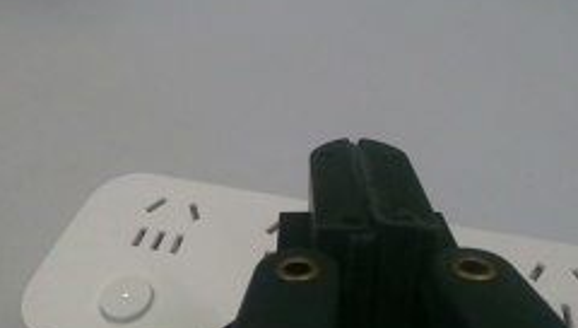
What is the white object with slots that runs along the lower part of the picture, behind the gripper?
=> It is a white power strip.
Taking depth into account, what's the distance between the round button at x=124, y=295 and pixel x=191, y=290?
=> 1.9 centimeters
I want to know how far pixel x=497, y=321 is from the camera.
=> 6.2 centimeters
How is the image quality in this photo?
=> The photo is dim, grainy and a little soft.
Depth estimate for pixel x=225, y=27, please.
=> 33.6 centimeters
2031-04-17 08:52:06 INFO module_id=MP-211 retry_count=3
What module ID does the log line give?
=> MP-211
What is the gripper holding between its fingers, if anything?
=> Nothing
From this vantage point, how far off is the round button at x=124, y=295?
=> 15.4 centimeters
